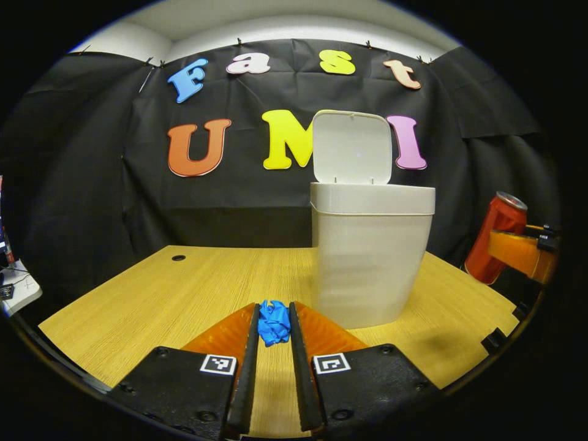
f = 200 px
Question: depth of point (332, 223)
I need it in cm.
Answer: ~24.2 cm

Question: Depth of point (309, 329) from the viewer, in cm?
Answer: ~10.1 cm

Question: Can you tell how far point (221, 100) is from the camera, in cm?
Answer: ~65.8 cm

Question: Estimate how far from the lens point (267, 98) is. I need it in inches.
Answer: ~26.5 in

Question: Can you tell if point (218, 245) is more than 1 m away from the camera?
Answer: no

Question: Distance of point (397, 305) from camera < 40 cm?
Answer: yes

